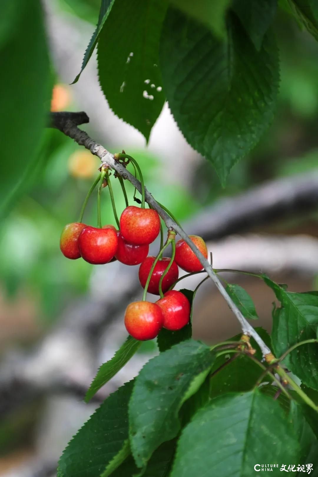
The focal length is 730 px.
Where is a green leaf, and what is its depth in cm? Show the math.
Position in the image: (218, 88)
Endpoints: (177, 10), (242, 156)
Apparent size = √((242 − 177)² + (156 − 10)²) = 160 px
True size ≈ 9.0 cm
Depth = focal length × true size ÷ apparent size = 730 × 9.0 ÷ 160 = 41.1 cm
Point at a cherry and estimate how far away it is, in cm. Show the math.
Position in the image: (143, 320)
Endpoints: (133, 302), (152, 338)
Apparent size = √((152 − 133)² + (338 − 302)²) = 41 px
True size ≈ 2.1 cm
Depth = focal length × true size ÷ apparent size = 730 × 2.1 ÷ 41 = 37.4 cm
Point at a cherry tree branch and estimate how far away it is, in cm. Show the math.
Position in the image: (111, 161)
Endpoints: (63, 112), (269, 352)
Apparent size = √((269 − 63)² + (352 − 112)²) = 316 px
True size ≈ 17.6 cm
Depth = focal length × true size ÷ apparent size = 730 × 17.6 ÷ 316 = 40.7 cm
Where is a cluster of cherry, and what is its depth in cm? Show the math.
Position in the image: (148, 270)
Endpoints: (81, 222), (188, 320)
Apparent size = √((188 − 81)² + (320 − 222)²) = 145 px
True size ≈ 8.0 cm
Depth = focal length × true size ÷ apparent size = 730 × 8.0 ÷ 145 = 40.3 cm
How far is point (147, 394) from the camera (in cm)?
34.4
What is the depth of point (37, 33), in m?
0.208
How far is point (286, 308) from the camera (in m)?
0.394
